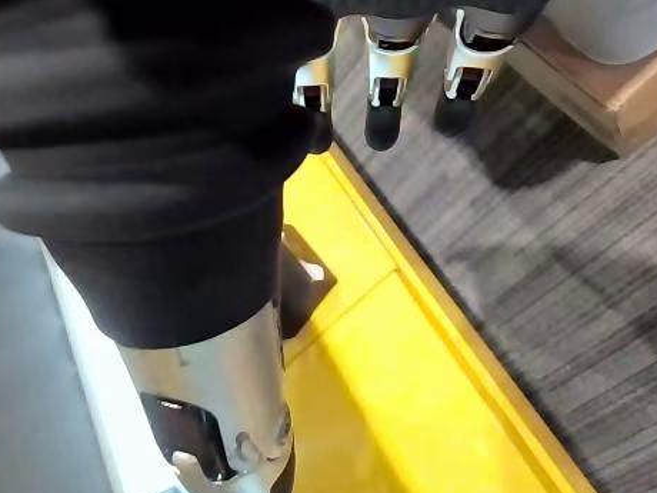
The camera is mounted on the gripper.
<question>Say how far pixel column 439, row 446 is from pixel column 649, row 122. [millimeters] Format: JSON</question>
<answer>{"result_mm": 402}</answer>
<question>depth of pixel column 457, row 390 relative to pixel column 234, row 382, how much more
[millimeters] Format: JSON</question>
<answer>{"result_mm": 353}</answer>
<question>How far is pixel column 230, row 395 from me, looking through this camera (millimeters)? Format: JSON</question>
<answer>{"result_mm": 68}</answer>
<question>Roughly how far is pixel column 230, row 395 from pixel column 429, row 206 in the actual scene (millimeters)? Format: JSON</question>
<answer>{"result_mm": 638}</answer>
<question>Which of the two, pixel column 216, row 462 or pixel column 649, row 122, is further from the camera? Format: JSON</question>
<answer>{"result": "pixel column 649, row 122"}</answer>
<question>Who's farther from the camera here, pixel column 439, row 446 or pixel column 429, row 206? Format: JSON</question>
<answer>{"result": "pixel column 429, row 206"}</answer>
